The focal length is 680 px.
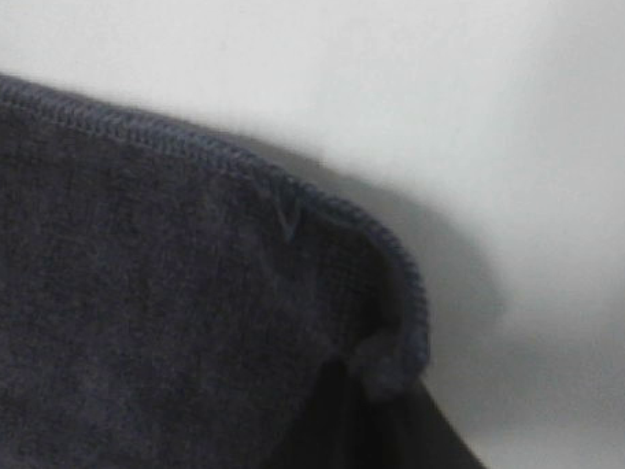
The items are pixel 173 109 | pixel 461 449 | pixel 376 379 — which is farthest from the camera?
pixel 173 109

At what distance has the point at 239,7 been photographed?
12.7 cm

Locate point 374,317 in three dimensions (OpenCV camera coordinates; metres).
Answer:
(0.012, 0.016, 0.129)

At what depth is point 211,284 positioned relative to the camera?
0.141 m

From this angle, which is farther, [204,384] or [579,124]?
[204,384]

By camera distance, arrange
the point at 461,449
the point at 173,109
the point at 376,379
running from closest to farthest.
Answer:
the point at 461,449
the point at 376,379
the point at 173,109

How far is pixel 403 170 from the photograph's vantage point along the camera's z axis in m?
0.124

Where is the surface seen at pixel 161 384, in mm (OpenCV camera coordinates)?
(-31, 31, 146)

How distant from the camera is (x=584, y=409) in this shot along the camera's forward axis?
0.397ft

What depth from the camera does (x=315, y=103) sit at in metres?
0.127

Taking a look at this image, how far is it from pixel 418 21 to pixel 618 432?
81 mm

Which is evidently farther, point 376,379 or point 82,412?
point 82,412

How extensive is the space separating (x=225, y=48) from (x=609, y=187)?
0.073 m

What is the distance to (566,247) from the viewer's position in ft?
0.386

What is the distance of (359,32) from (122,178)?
57 mm

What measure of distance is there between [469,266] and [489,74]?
0.034 metres

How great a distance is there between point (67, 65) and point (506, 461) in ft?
0.376

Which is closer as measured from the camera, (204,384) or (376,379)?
(376,379)

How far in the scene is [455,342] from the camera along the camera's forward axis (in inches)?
4.96

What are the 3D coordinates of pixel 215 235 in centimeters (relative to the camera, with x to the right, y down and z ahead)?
(-1.9, 0.0, 13.9)

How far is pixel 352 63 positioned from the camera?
12.3 centimetres

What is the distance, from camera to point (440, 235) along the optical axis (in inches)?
4.87

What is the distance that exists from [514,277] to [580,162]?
2.3cm
